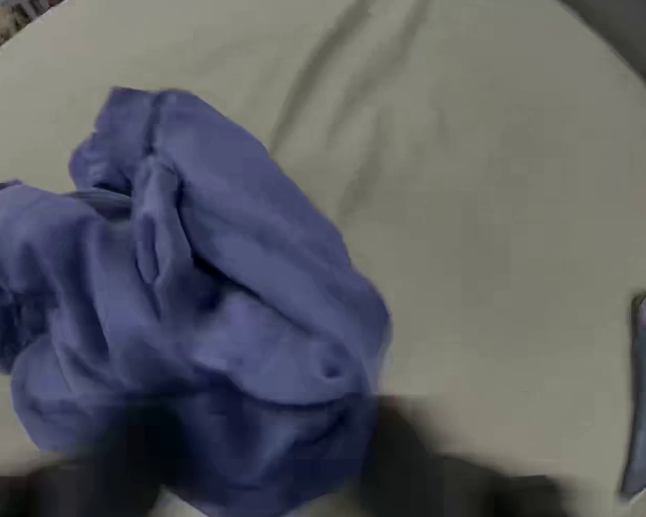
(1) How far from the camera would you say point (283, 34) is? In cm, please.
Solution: ~23.3 centimeters
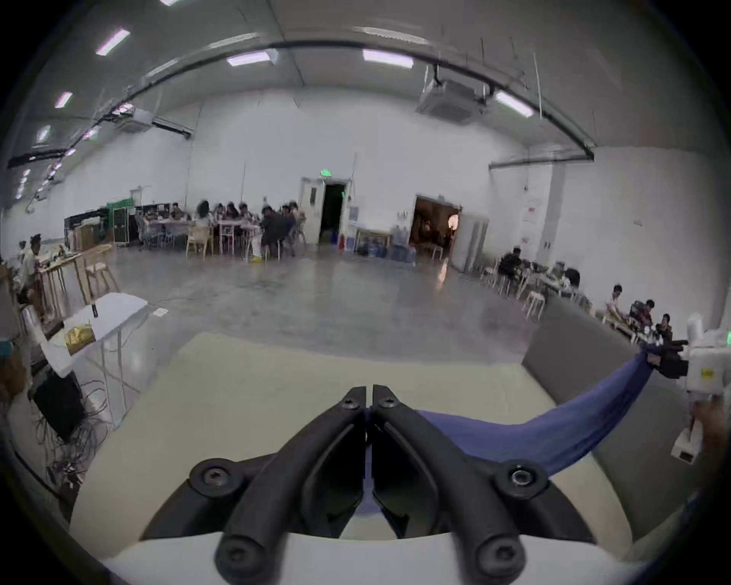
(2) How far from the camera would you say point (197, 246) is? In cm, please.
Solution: ~391.8 centimeters
